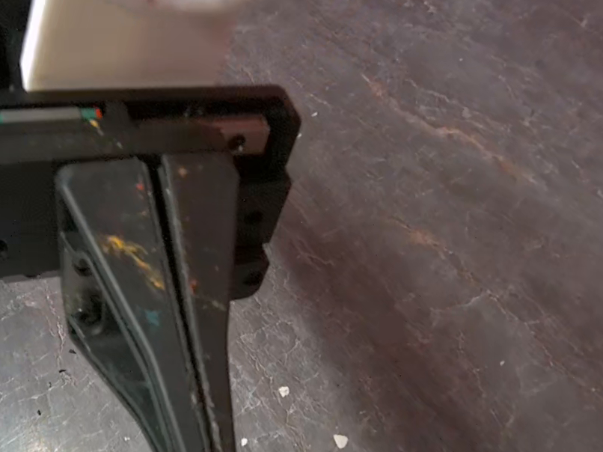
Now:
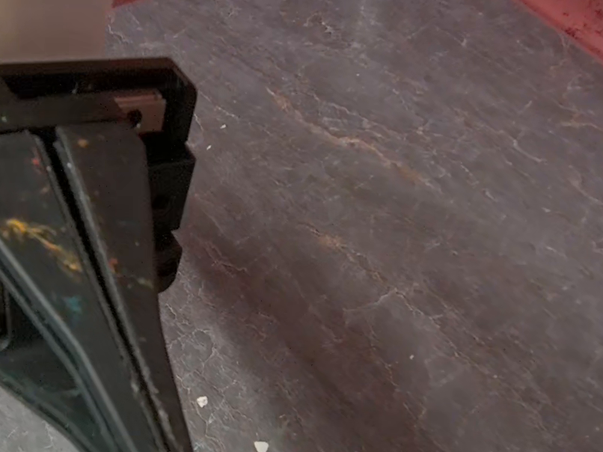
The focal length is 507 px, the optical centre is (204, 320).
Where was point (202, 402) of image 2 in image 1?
[283, 392]
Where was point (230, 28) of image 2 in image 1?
[325, 9]
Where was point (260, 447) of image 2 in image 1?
[339, 440]
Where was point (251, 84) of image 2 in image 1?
[345, 70]
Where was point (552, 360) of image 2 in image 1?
out of view
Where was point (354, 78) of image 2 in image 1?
[456, 63]
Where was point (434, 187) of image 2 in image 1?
[538, 184]
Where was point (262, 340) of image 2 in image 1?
[346, 335]
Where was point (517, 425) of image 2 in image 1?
out of view
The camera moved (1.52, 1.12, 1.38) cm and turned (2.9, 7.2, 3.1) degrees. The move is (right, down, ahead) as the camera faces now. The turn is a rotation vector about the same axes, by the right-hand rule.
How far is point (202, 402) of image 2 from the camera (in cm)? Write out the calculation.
Match in image 1: (283, 392)
Lens distortion: small
Corrected for the turn = (283, 392) rotated by (-2.9, -7.2, -3.1) degrees = (224, 415)
Parallax in x = 224 - 202 = 22 px
Pixels from centre = 224 - 204 = 20 px
Depth = (focal length · move right - pixels from centre · move ahead) / parallax = (507 · 1.52 - 20 · 1.38) / 22 = (770.64 - 27.6) / 22 = 743.04 / 22 = 33.8 cm
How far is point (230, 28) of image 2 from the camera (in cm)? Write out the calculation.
Match in image 1: (325, 9)
Lens distortion: small, but non-square pixels can throw off triangulation
Depth by eye ≈ 55.8 cm
